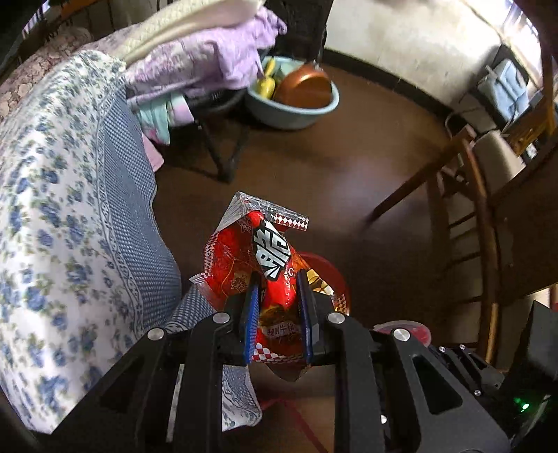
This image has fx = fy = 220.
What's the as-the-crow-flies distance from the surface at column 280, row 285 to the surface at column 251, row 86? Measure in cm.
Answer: Around 74.2 cm.
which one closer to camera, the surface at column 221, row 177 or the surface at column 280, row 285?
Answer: The surface at column 280, row 285.
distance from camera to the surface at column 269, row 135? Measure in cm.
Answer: Around 74.1 cm.
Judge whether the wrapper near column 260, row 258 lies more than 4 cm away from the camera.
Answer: Yes.
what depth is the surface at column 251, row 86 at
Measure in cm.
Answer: Around 63.4 cm.
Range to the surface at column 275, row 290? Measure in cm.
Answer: Around 9.6 cm.
